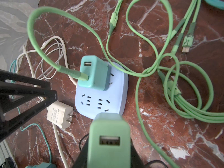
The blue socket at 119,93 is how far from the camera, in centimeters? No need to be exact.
15 centimeters.
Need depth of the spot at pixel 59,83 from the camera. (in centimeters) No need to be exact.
26 centimeters.
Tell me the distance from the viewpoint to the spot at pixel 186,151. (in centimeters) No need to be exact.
14 centimeters.
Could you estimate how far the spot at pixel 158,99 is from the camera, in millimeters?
155 millimeters.
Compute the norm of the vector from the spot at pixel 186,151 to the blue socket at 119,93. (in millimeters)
117 millimeters.
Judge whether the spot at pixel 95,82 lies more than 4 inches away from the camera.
Yep.
